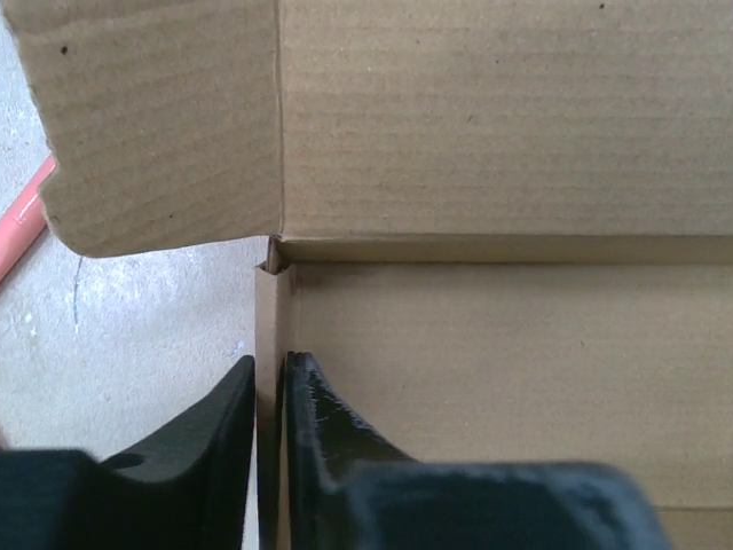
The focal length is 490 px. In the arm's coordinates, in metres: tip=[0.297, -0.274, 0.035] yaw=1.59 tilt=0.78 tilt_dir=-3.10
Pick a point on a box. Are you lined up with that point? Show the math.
Box: at (501, 160)
Spot straight below the gripper: (281, 347)
Gap right in the picture ≈ 0.048 m
Gap up in the picture ≈ 0.052 m
Picture right, in the arm's axes = (cos(yaw), sin(yaw)) = (cos(1.59), sin(1.59)) = (-0.019, 1.000)
Picture up, in the arm's axes = (-sin(yaw), cos(yaw)) = (-1.000, -0.019)
Move = gap right × picture right + gap up × picture up = 0.048 × (-0.019, 1.000) + 0.052 × (-1.000, -0.019) = (-0.053, 0.047) m
Goal = tip + move = (0.297, -0.274) + (-0.053, 0.047) = (0.244, -0.227) m
Length of the move = √((-0.053)² + 0.047²) = 0.071 m
Lined up (within 0.02 m)? 0.071 ≥ 0.02, so no
